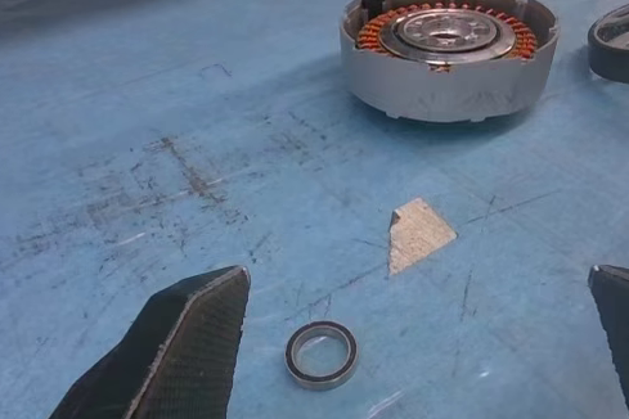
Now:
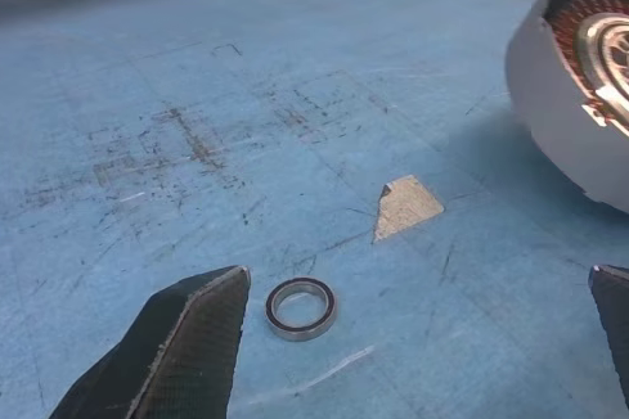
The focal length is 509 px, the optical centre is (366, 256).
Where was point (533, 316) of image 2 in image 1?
[560, 349]
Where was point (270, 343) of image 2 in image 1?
[294, 395]
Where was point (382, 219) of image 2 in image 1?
[395, 250]
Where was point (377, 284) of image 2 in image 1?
[397, 323]
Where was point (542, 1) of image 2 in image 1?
moved
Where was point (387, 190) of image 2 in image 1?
[396, 218]
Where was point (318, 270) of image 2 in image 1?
[334, 310]
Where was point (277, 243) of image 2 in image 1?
[288, 283]
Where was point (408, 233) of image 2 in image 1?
[423, 264]
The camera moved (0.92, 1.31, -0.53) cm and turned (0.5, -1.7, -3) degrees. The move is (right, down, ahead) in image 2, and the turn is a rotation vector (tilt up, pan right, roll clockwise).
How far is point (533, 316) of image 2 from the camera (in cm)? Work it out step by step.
Match in image 1: (560, 349)
Lens distortion: small
With the camera's turn undone = (560, 349) rotated by (-0.5, 1.7, 3) degrees = (572, 365)
Shift in y = 365 - 316 = 49 px
Pixels from centre = 365 - 256 = 109 px
Depth = (focal length * move down - pixels from centre * move ahead) / shift = (509 * 1.31 - 109 * (-0.53)) / 49 = (666.79 - (-57.77)) / 49 = 724.56 / 49 = 14.8 cm
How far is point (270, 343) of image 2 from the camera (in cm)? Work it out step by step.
Match in image 1: (294, 395)
Lens distortion: small
With the camera's turn undone = (294, 395) rotated by (-0.5, 1.7, 3) degrees = (302, 396)
Shift in y = 396 - 343 = 53 px
Pixels from centre = 396 - 256 = 140 px
Depth = (focal length * move down - pixels from centre * move ahead) / shift = (509 * 1.31 - 140 * (-0.53)) / 53 = (666.79 - (-74.2)) / 53 = 740.99 / 53 = 14.0 cm
